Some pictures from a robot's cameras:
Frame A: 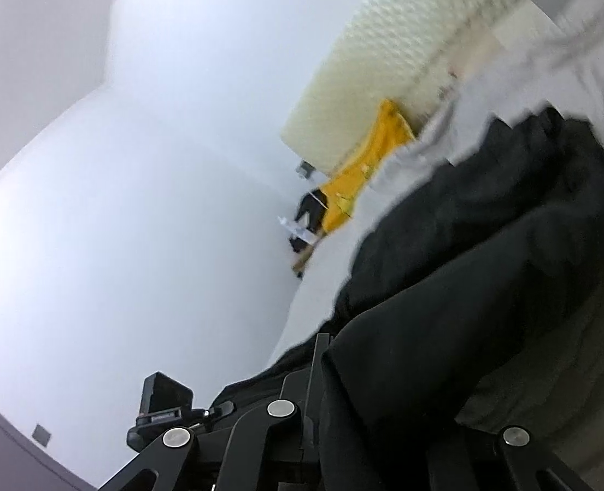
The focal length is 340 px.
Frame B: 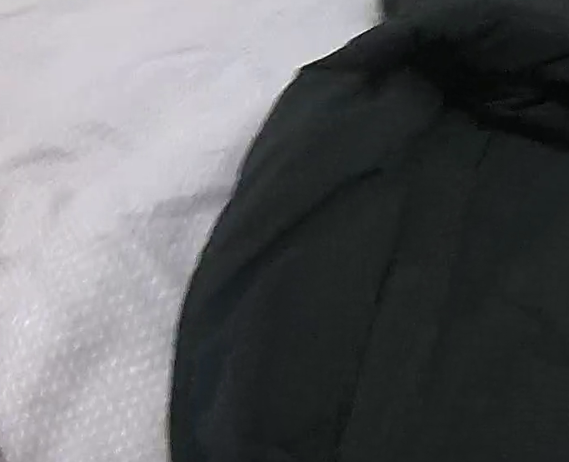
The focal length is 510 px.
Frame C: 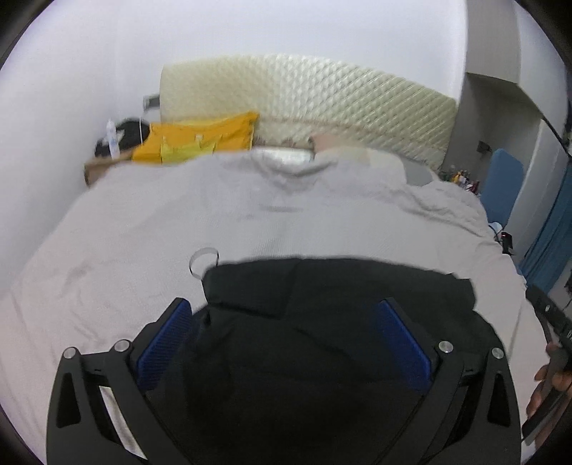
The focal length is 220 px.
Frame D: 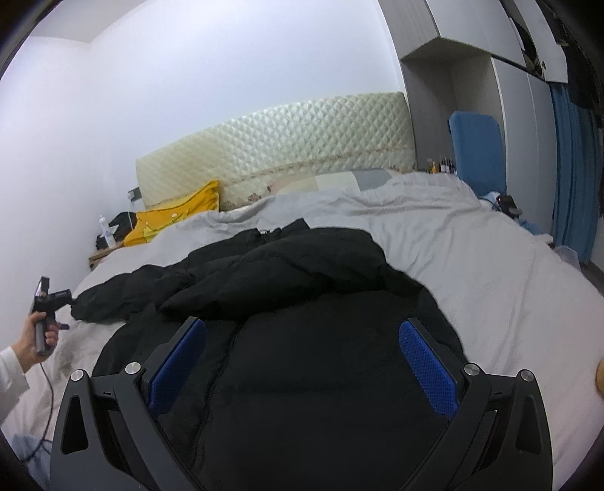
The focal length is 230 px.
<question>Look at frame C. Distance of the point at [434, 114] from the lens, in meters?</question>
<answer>0.9 m, roughly.</answer>
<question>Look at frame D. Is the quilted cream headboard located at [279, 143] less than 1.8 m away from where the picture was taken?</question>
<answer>Yes</answer>
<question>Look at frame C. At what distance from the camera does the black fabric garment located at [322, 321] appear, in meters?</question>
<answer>I'd say 0.2 m.</answer>
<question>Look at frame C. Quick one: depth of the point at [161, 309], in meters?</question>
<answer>Looks like 0.3 m.</answer>
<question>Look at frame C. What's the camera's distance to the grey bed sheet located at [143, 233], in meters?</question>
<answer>Roughly 0.5 m.</answer>
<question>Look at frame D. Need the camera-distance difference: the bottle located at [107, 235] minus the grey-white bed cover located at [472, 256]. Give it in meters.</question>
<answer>It's 0.7 m deeper.</answer>
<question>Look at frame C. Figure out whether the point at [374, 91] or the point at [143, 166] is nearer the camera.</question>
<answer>The point at [143, 166] is closer to the camera.</answer>
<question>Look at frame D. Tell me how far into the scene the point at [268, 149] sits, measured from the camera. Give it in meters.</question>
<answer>The depth is 1.1 m.</answer>
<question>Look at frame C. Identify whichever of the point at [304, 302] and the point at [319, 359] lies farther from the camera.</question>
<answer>I'd go with the point at [304, 302].</answer>
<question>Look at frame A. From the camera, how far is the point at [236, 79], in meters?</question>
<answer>1.6 m from the camera.</answer>
